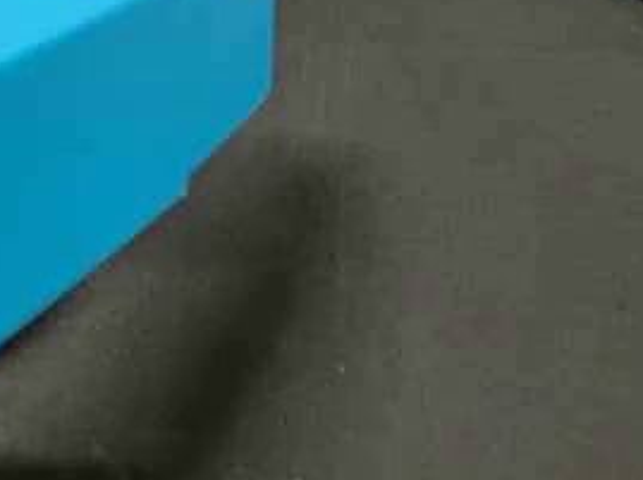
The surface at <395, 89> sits 0.24 meters from the camera.
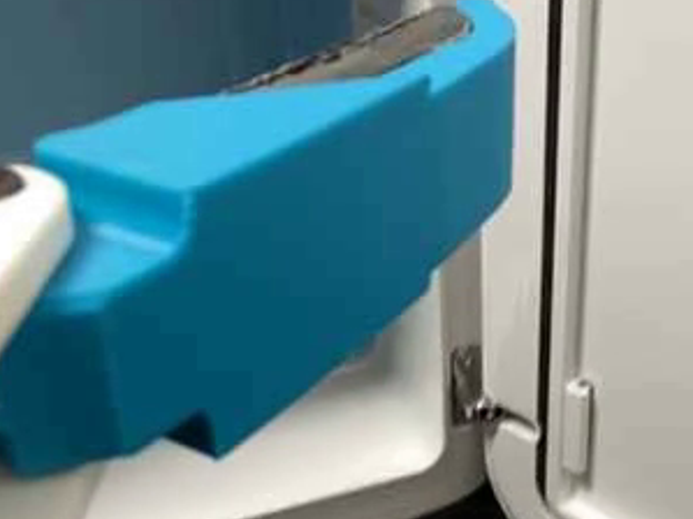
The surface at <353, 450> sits 0.40 meters from the camera.
